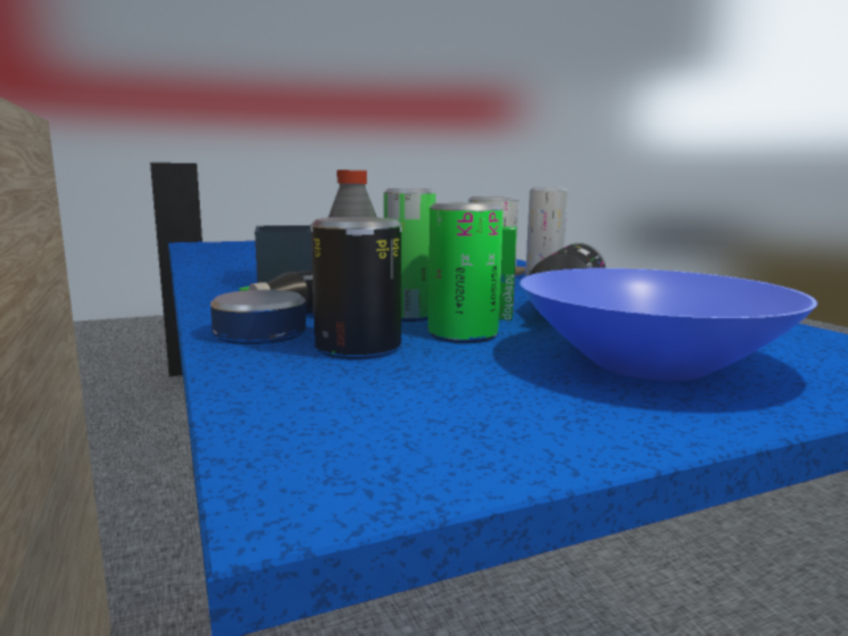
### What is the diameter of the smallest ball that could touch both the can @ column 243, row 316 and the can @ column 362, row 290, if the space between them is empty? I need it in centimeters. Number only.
2.9

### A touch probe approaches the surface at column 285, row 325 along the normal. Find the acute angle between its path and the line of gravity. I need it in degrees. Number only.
90

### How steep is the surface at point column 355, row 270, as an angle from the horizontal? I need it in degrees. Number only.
90

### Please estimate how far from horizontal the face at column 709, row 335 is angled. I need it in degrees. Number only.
50

